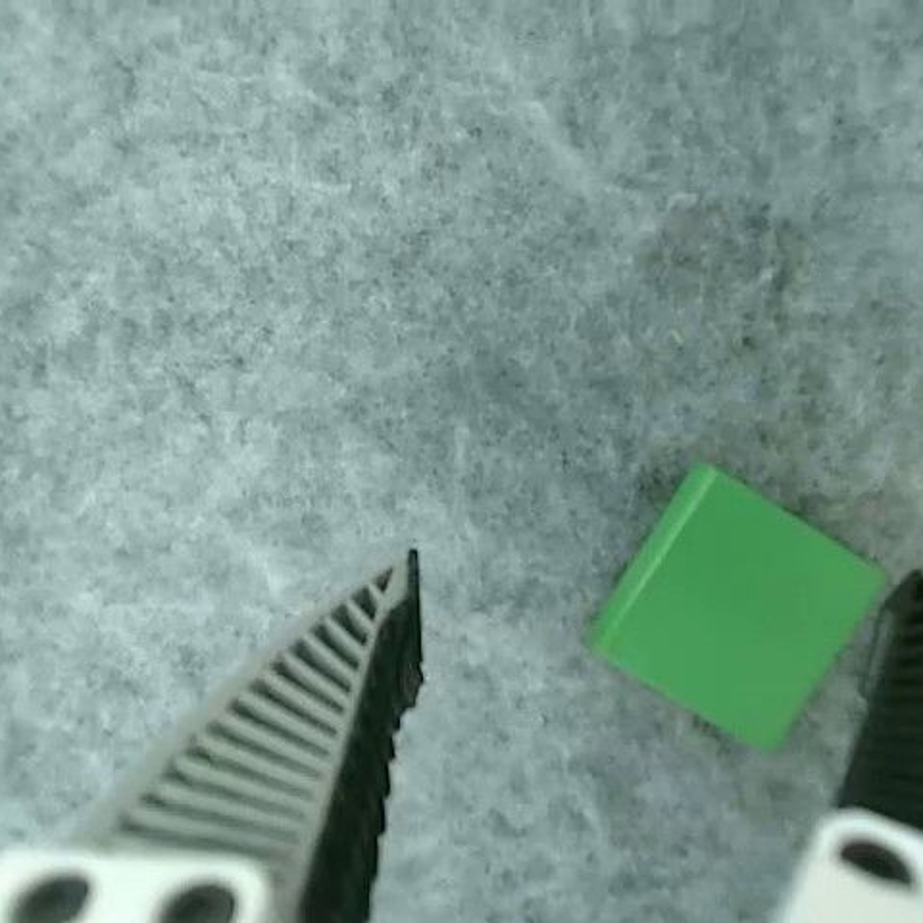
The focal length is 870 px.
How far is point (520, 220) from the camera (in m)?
0.128
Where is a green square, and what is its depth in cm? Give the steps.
Position in the image: (739, 604)
Edges: (640, 549), (828, 668)
Apparent size = √((828 − 640)² + (668 − 549)²) = 222 px
Real size ≈ 3.4 cm
Depth = focal length × real size / apparent size = 870 × 3.4 / 222 = 13.3 cm
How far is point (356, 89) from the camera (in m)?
0.125
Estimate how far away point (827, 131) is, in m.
0.128
